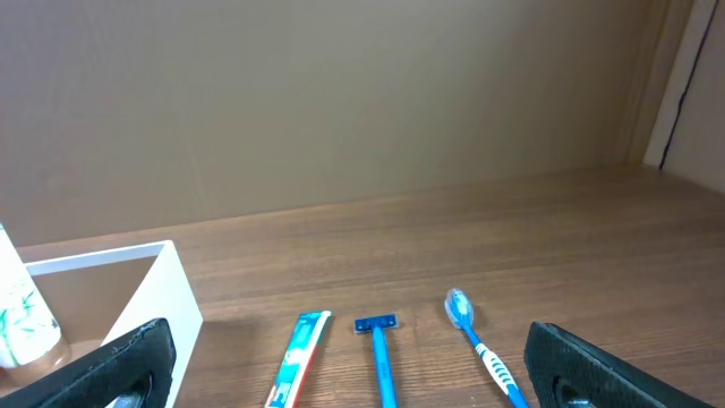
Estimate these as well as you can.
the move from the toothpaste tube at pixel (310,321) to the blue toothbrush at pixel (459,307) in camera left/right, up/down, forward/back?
14 centimeters to the right, then 2 centimeters up, then 2 centimeters back
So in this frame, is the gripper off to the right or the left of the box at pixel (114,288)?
Right
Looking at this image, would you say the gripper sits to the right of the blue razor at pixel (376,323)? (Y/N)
N
